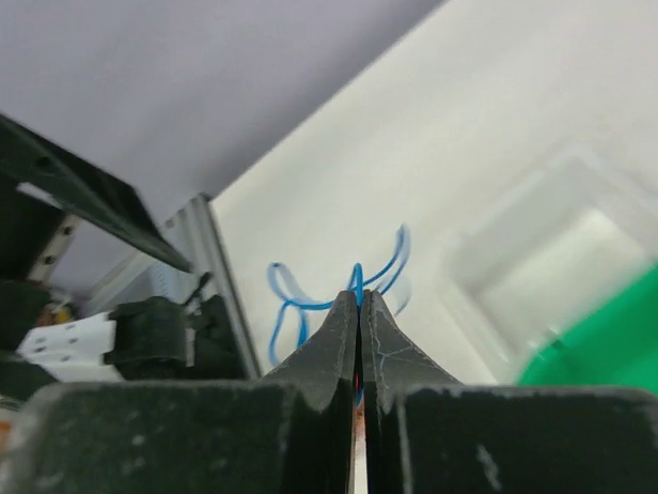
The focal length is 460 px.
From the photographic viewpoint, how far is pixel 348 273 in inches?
21.48

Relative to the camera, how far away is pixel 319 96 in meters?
0.736

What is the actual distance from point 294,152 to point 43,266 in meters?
0.460

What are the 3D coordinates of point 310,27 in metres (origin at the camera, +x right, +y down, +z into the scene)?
(-0.025, -0.310, 0.653)

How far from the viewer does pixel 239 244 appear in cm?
67.6

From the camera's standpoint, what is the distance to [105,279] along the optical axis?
83.3cm

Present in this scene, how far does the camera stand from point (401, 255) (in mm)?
514

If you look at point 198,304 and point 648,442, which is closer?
point 648,442

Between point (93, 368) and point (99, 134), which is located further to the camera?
point (99, 134)

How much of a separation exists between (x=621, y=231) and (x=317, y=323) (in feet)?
1.077

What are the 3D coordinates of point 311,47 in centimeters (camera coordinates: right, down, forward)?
(-2.4, -29.0, 67.4)

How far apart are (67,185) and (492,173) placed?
1.326 feet

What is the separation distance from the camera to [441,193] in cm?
51.7

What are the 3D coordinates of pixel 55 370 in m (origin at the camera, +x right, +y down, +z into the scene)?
(-0.263, 0.119, 0.464)

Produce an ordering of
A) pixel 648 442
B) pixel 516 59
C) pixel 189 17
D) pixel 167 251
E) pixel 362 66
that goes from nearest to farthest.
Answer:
pixel 648 442
pixel 167 251
pixel 516 59
pixel 189 17
pixel 362 66

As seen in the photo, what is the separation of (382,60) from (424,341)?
1.387 ft

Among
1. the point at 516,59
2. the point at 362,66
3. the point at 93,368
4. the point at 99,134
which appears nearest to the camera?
the point at 93,368

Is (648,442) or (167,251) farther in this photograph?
(167,251)

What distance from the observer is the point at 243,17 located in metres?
0.614

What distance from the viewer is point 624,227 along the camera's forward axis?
0.383m

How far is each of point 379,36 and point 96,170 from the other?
1.813ft

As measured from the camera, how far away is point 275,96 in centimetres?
71.1

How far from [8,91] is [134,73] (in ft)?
0.472
